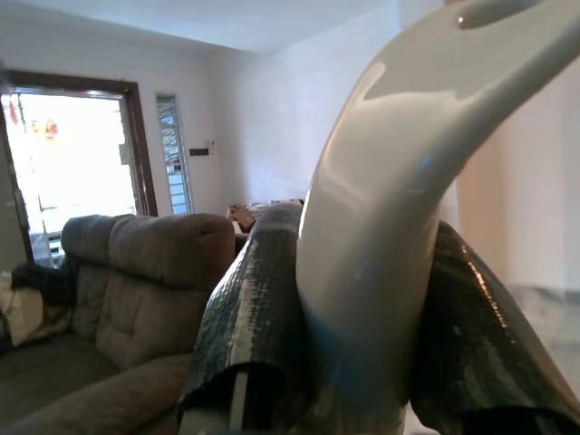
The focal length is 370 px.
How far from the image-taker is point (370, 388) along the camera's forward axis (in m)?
0.061

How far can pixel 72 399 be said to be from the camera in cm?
88.5

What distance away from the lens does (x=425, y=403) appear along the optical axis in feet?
0.188

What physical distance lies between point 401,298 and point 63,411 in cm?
104.5

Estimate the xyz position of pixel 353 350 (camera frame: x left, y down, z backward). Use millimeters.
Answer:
(-10, 21, -58)

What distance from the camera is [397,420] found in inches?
2.64

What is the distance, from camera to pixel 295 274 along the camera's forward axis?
61 mm

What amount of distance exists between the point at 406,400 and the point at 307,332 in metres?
0.024

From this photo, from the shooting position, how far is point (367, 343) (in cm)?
5.7

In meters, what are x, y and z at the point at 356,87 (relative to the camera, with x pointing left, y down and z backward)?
(-0.011, -0.021, -0.062)

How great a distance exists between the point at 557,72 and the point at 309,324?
51mm

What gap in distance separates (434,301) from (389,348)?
10 mm

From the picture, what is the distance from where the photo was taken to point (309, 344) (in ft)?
0.195

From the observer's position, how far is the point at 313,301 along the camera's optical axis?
2.25 inches
